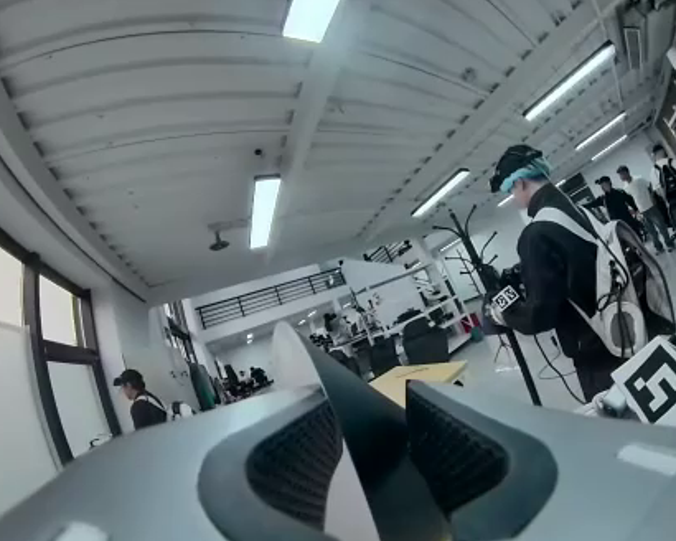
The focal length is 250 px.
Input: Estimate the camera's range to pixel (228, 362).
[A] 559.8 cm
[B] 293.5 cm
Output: A
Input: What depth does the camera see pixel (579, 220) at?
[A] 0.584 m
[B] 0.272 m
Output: A
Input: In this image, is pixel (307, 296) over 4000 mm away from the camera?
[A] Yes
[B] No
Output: A
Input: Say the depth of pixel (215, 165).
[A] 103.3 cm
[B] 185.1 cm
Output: B
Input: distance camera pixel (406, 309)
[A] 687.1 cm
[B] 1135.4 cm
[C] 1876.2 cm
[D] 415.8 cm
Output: D
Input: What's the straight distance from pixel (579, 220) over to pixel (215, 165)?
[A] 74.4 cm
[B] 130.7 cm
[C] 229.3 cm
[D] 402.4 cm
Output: C
